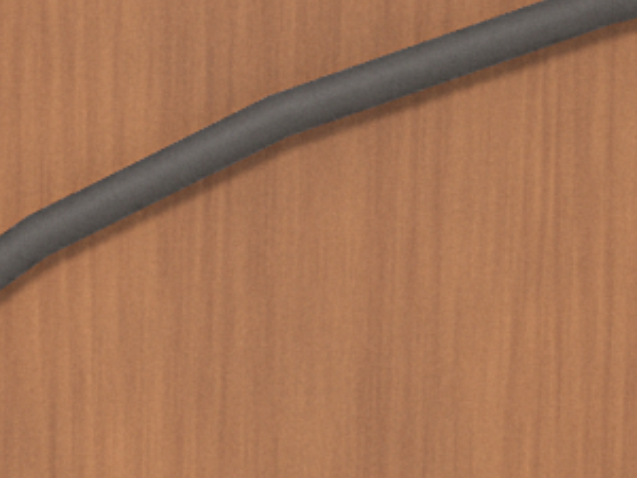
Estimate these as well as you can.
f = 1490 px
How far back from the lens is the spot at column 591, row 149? 22.5 cm from the camera.
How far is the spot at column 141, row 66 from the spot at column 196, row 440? Just about 5.5 cm.
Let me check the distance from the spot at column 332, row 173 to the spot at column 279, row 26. Estimated: 2.3 cm.
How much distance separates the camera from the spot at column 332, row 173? Estimated at 22.0 cm.
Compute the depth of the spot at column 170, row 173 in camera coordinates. Approximately 21.1 cm.
